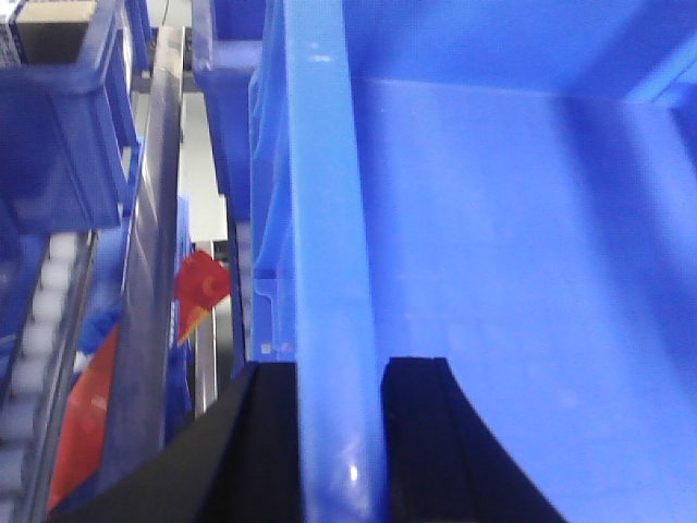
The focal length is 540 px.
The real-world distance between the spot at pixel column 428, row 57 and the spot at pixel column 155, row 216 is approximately 32 cm.
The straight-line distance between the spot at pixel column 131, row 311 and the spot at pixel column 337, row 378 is 40 cm.
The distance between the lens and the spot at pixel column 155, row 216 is 53 cm.
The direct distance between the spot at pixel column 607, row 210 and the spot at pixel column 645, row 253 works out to 4 cm.
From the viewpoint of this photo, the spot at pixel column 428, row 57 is 34 cm away.
